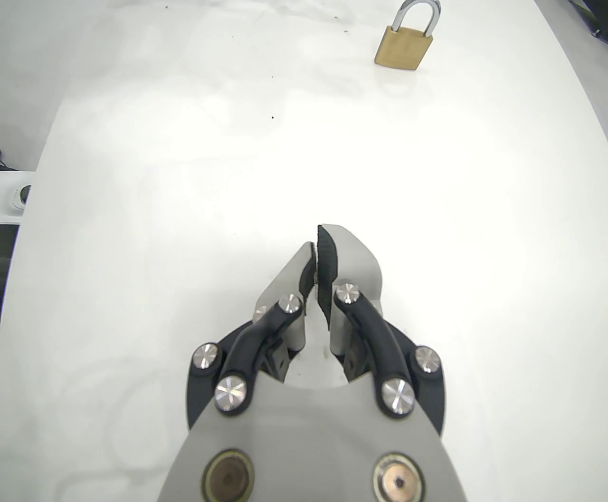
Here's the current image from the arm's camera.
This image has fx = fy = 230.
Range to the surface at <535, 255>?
0.180 m

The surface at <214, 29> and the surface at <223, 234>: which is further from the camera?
The surface at <214, 29>

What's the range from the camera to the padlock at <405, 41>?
0.203 m

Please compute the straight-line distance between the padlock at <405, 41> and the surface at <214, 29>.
0.184 m

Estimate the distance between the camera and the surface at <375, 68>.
0.218 m

